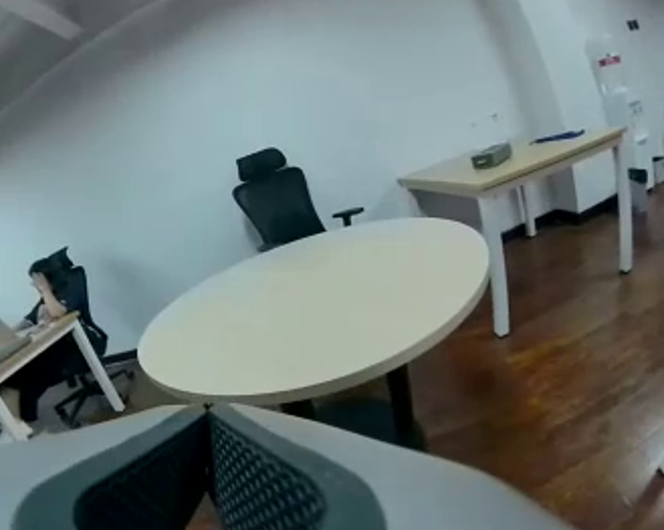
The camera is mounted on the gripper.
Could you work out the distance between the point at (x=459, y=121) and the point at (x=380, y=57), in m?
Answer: 0.638m.
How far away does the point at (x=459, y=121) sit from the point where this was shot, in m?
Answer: 1.944m.
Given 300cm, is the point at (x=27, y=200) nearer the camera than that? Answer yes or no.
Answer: Yes.
